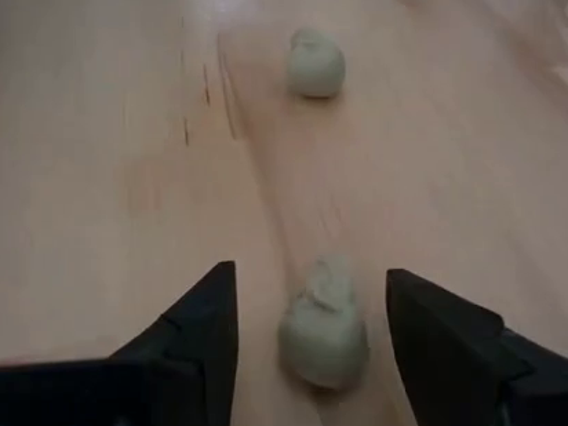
The pale skull trinket located at (323, 337) less wide than 10 mm? no
Can you tell how far the pale skull trinket located at (323, 337) is from the camera? about 104 mm
